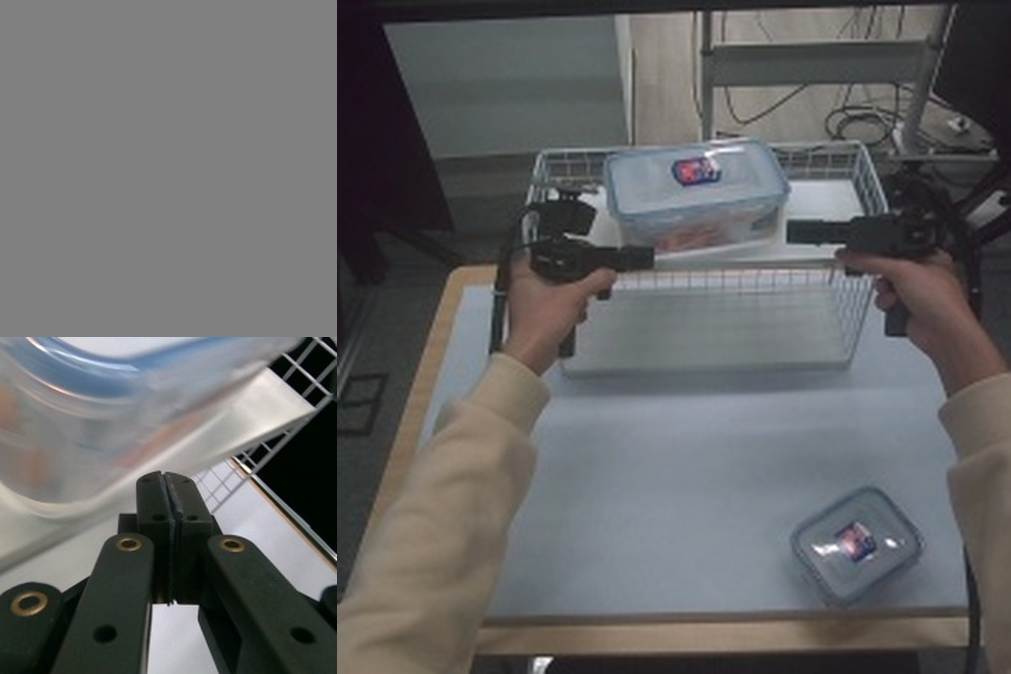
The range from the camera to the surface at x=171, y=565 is 87 millimeters.
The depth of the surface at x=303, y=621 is 54 millimeters.
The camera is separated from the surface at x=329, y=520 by 682 millimeters.
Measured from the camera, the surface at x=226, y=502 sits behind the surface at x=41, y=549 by 375 millimeters.
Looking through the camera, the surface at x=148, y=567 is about 67 millimeters away.
